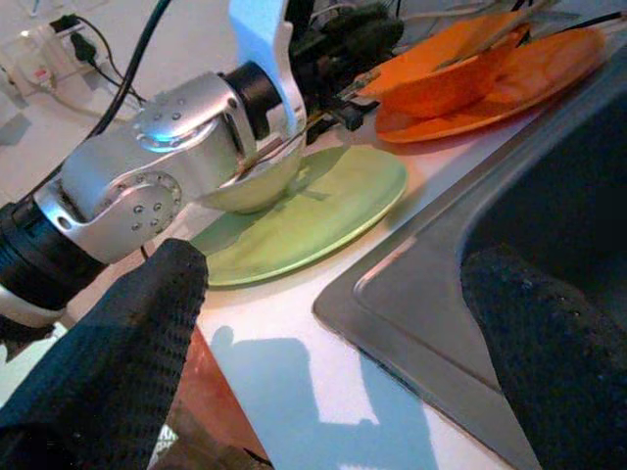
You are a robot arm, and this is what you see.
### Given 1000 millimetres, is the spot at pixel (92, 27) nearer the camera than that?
Yes

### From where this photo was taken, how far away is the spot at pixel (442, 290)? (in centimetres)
Roughly 21.3 centimetres from the viewpoint.

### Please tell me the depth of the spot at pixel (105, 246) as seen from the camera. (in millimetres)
227 millimetres from the camera.

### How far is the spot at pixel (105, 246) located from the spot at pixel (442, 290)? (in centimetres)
Looks like 19.3 centimetres.

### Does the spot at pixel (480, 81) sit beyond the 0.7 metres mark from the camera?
No

